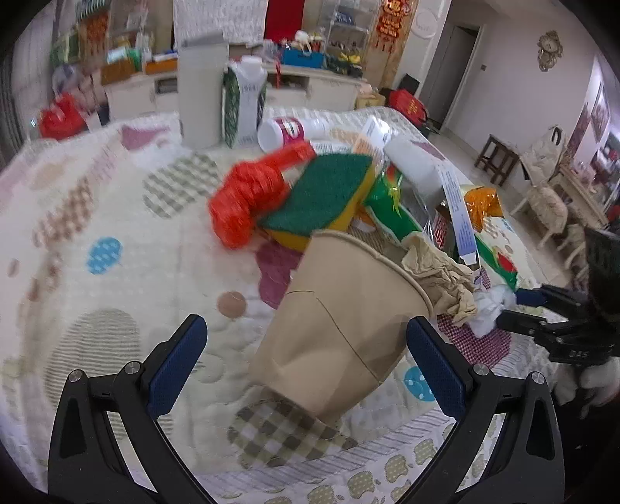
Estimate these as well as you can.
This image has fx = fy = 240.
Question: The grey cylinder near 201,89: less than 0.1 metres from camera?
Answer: no

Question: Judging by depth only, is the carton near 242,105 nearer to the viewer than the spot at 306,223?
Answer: no

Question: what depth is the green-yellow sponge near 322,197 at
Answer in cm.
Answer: ~19.0 centimetres

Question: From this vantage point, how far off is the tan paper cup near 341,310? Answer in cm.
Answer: ~10.4 centimetres

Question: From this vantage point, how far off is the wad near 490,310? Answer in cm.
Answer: ~16.1 centimetres

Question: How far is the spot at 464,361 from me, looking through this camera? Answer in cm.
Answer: ~6.8 centimetres

